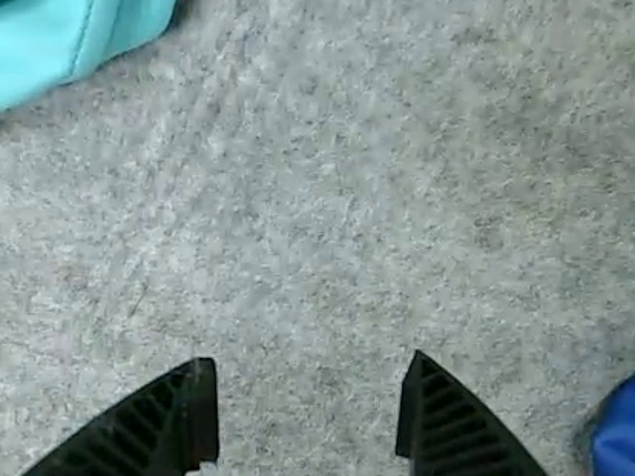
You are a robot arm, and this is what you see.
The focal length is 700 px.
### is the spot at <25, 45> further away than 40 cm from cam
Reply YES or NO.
NO

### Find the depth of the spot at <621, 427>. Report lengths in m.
0.242

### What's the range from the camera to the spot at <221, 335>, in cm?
23.0

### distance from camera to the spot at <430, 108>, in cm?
20.9

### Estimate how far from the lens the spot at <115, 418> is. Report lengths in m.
0.108

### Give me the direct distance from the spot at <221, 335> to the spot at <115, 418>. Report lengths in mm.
122

